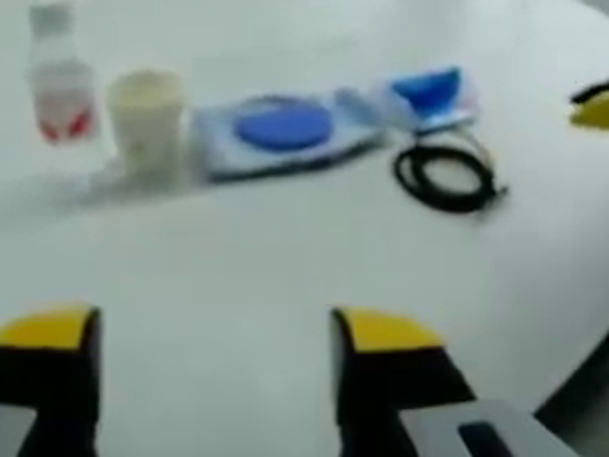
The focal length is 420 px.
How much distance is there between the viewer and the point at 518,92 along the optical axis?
0.618 meters

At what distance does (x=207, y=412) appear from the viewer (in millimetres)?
238

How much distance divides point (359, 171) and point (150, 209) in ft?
0.669

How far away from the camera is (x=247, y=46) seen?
599 millimetres

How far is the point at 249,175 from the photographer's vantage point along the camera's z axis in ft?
1.285

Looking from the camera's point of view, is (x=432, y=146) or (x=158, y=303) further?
(x=432, y=146)

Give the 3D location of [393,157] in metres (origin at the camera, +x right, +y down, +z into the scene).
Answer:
(0.096, -0.072, 0.444)

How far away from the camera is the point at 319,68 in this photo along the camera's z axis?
0.572 meters

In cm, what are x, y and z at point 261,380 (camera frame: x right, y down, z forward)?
(-2.3, 9.8, 25.9)

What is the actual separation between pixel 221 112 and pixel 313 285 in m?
0.234

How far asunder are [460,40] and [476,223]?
53.0 centimetres

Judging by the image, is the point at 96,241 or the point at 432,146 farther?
the point at 432,146

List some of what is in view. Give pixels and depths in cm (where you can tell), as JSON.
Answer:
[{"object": "coiled black cable", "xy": [448, 171]}, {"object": "blue disc", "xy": [285, 130], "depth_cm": 43.1}, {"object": "water bottle", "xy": [60, 78]}, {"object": "paper cup", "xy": [148, 120], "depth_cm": 32.1}, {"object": "blue packet", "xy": [434, 92], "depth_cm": 50.6}, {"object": "white table", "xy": [215, 267], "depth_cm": 31.4}]

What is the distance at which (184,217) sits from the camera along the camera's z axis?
1.128 feet

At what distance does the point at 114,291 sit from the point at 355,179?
0.793ft

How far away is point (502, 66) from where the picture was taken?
690 mm

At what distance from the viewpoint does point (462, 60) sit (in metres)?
0.674

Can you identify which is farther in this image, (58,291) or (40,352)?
(58,291)
